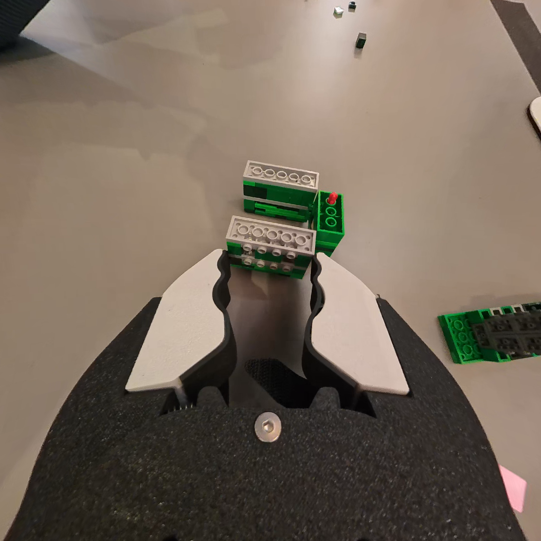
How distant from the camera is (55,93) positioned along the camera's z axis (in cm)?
19.4

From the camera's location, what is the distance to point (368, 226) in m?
0.181

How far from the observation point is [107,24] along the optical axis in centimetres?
22.6

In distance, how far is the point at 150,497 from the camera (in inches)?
1.58

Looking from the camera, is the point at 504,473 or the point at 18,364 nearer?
the point at 504,473

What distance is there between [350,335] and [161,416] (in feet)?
0.193

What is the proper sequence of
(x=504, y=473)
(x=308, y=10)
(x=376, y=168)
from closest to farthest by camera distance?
(x=504, y=473) → (x=376, y=168) → (x=308, y=10)

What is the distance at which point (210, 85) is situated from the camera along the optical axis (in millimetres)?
213

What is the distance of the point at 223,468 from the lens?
1.71 inches

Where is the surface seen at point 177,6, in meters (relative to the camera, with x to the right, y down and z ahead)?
(-0.100, -0.283, 0.244)

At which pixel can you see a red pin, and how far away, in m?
(333, 198), 0.137 m

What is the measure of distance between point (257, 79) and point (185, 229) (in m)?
0.172

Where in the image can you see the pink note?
(512, 491)

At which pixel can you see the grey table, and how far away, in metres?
[117,146], 0.184 metres

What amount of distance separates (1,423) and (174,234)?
139 mm

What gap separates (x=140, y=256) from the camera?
0.158 metres

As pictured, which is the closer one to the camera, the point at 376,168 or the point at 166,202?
the point at 166,202

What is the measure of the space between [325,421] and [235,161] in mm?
191

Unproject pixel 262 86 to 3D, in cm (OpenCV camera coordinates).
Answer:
(-0.7, -17.7, 21.9)

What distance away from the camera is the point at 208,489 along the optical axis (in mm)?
41
